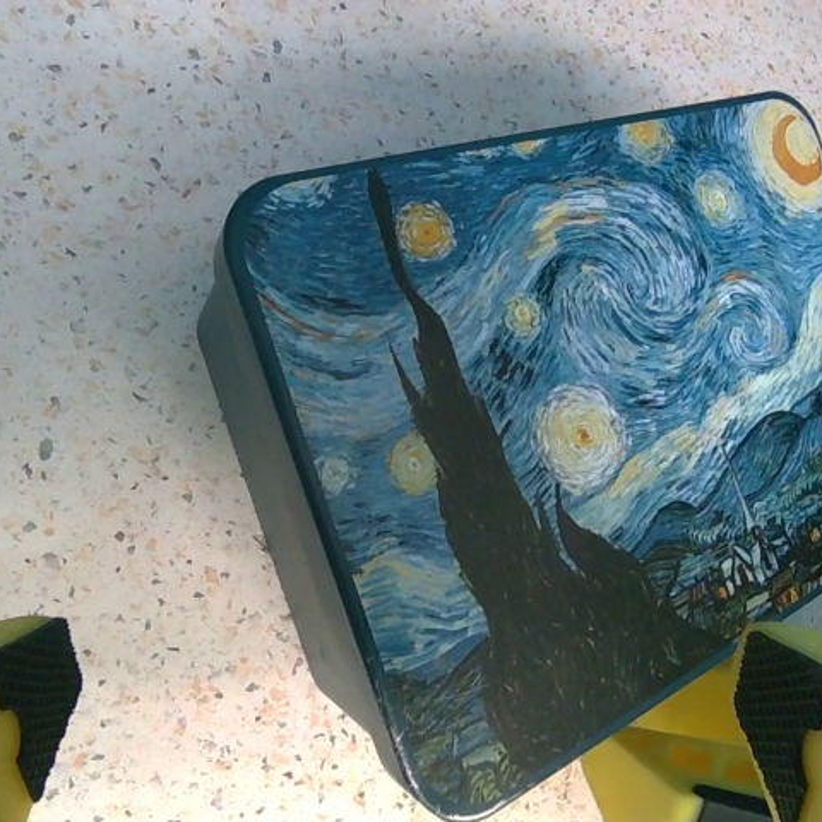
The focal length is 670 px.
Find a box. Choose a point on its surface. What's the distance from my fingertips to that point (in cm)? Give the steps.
Where the fingertips would meet: at (399, 654), depth ~ 9.3 cm
Box: at (579, 394), depth ~ 14.5 cm
Ahead = object depth - fingertip depth = 14.5 - 9.3 = 5.2 cm
Right of the fingertips ~ 4.0 cm
Down from the fingertips ~ -3.8 cm
Straight-line distance = sqrt(ahead**2 + right**2 + down**2) = sqrt(5.2**2 + 4.0**2 + (-3.8)**2) = 7.6 cm
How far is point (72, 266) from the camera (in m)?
0.180
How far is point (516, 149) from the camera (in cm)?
14.8
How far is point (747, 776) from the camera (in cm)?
15.8
